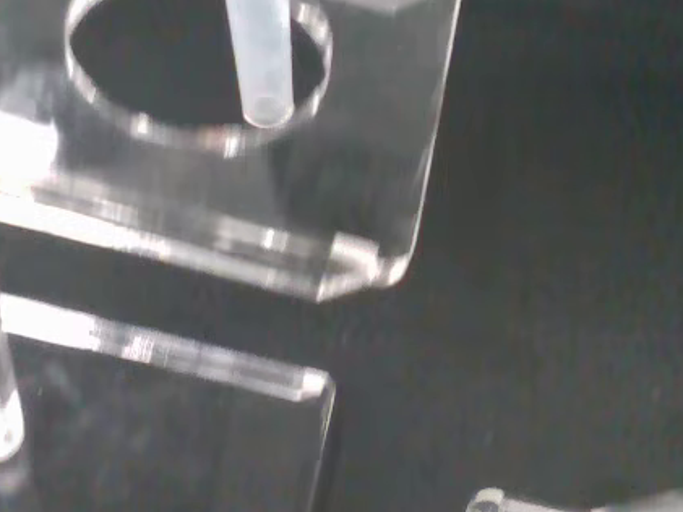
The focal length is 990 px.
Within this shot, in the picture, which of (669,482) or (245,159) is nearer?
(245,159)

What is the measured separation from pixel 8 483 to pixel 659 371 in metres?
0.233

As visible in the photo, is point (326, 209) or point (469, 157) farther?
point (469, 157)

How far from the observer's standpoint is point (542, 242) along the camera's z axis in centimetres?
40.7

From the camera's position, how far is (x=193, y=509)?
1.026 feet

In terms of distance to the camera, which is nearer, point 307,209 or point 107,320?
point 307,209

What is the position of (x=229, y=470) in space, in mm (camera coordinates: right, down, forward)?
(-36, 70, 323)

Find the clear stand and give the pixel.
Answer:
[262,209]

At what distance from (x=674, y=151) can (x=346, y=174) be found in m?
0.322

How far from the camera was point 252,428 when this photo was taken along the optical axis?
333mm

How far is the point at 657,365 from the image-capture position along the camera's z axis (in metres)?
0.378

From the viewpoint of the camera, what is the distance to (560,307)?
1.272 ft

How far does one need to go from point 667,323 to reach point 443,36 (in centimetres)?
24.4

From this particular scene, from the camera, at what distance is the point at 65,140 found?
167 mm

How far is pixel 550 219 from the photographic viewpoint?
415mm

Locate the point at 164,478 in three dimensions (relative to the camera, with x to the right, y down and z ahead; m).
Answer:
(-0.056, 0.071, 0.317)

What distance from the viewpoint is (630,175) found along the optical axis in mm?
439

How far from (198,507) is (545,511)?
0.114 meters
